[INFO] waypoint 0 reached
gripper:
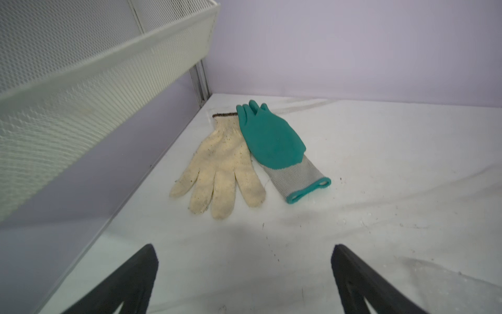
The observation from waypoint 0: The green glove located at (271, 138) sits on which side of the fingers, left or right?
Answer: For the green glove located at (271, 138), it's right.
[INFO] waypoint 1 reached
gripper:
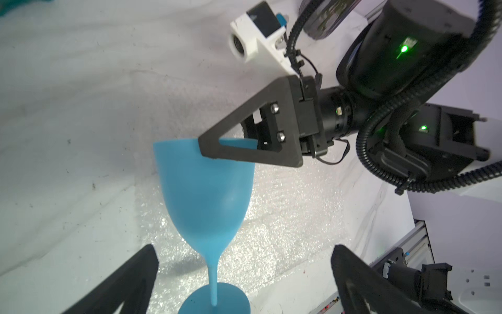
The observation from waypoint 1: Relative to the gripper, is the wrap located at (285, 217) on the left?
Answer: No
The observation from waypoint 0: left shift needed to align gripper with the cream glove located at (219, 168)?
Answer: Yes
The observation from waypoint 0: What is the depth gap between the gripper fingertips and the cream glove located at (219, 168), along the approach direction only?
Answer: About 17.3 centimetres, forward only.
